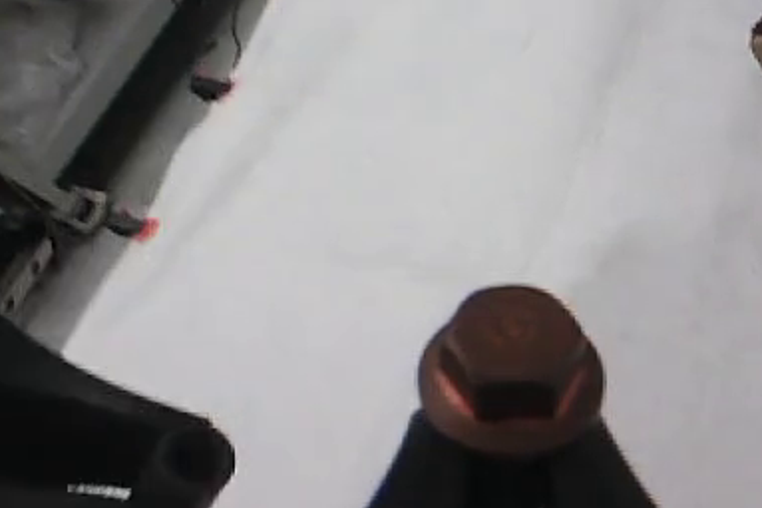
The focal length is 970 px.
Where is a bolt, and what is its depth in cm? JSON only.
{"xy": [514, 349], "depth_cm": 9.5}
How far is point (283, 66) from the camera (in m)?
0.76
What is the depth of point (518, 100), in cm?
57.8
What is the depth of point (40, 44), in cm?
243.8
